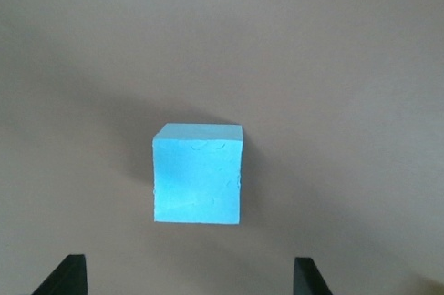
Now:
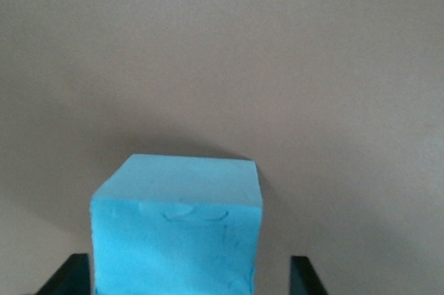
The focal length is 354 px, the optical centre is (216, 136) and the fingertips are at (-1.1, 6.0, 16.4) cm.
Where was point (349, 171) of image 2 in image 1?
[300, 130]
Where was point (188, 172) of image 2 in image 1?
[201, 130]
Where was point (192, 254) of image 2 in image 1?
[207, 168]
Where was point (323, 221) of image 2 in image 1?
[285, 162]
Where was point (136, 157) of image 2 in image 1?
[169, 124]
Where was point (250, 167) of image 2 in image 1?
[238, 127]
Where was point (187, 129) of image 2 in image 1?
[199, 107]
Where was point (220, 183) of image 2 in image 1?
[220, 133]
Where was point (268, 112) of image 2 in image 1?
[249, 95]
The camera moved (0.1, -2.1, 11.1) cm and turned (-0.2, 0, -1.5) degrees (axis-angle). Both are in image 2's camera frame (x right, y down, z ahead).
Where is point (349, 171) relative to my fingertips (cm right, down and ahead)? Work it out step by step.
In image 1: (300, 130)
Lens distortion: small
With the camera's turn undone = (300, 130) rotated by (0.2, 0, 1.5) degrees = (300, 131)
Shift in x = 300 - 349 = -49 px
Pixels from centre = 300 - 216 = 84 px
Depth = (focal length × move right - pixels from centre × move ahead) / shift = (354 × 0.1 - 84 × 11.1) / (-49) = (35.4 - 932.4) / (-49) = -897 / (-49) = 18.3 cm
Right of the camera = (x - centre x) × depth / focal length = (349 - 216) × 18.3 / 354 = 6.9 cm
Down from the camera = (y - centre y) × depth / focal length = (171 - 136) × 18.3 / 354 = 1.8 cm
From the fingertips = (right, down, depth) - fingertips = (6.9, 1.8, 18.3) - (-1.1, 6.0, 16.4) = (8.0, -4.2, 1.9) cm
If I closed now, would that point be between the fingertips? no
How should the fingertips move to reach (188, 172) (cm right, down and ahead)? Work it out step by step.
In image 1: (201, 130)
Lens distortion: small
With the camera's turn undone = (201, 130) rotated by (0.2, 0, 1.5) degrees = (201, 128)
Shift in y = 128 - 172 = -44 px
Pixels from centre = 128 - 136 = -8 px
Depth = (focal length × move down - pixels from centre × move ahead) / shift = (354 × (-2.1) - (-8) × 11.1) / (-44) = (-743.4 - (-88.8)) / (-44) = -654.6 / (-44) = 14.9 cm
Right of the camera = (x - centre x) × depth / focal length = (188 - 216) × 14.9 / 354 = -1.2 cm
Down from the camera = (y - centre y) × depth / focal length = (172 - 136) × 14.9 / 354 = 1.5 cm
From the fingertips = (right, down, depth) - fingertips = (-1.2, 1.5, 14.9) - (-1.1, 6.0, 16.4) = (-0.1, -4.5, -1.5) cm
If I closed now, would that point be between the fingertips? no
